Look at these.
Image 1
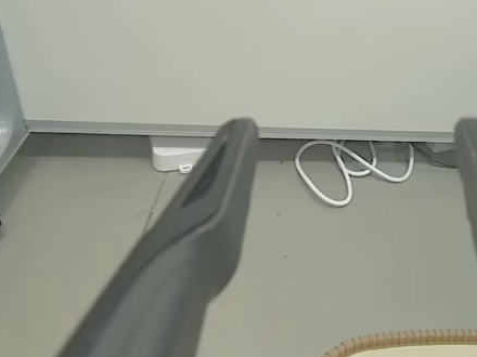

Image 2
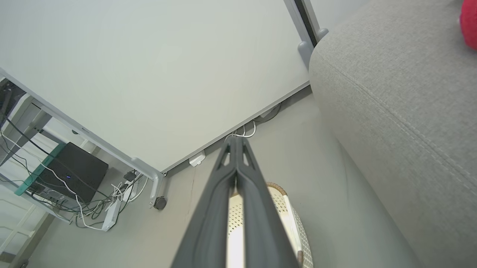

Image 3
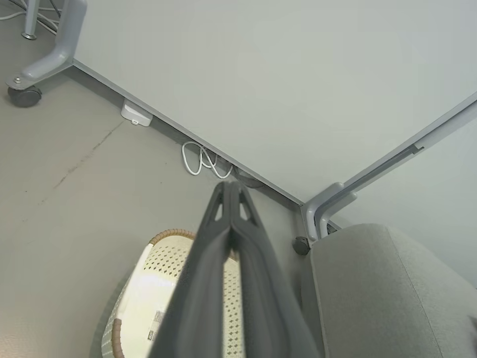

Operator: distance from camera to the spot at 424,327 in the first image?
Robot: I'd estimate 64 centimeters.
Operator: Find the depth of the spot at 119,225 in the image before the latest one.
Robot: It's about 109 centimeters away.
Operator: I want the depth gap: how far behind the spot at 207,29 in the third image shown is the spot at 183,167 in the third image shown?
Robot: The gap is 20 centimeters.
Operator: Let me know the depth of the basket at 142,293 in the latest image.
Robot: It's 48 centimeters away.
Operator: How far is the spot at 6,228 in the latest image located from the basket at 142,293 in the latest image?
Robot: Straight line: 27 centimeters.
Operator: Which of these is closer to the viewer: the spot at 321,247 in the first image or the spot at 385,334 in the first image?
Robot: It looks like the spot at 385,334 in the first image is nearer.
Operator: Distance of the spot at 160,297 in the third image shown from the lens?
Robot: Approximately 50 centimeters.
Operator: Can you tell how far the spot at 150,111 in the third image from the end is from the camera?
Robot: It's 83 centimeters away.
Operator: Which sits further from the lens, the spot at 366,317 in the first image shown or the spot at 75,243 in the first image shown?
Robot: I'd go with the spot at 75,243 in the first image shown.
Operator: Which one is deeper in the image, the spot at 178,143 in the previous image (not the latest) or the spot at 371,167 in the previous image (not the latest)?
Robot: My answer is the spot at 178,143 in the previous image (not the latest).
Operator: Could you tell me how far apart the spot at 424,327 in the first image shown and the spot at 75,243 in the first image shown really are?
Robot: Around 46 centimeters.
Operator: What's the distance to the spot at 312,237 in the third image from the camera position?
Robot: Around 89 centimeters.
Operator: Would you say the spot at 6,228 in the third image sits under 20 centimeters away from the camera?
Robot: no
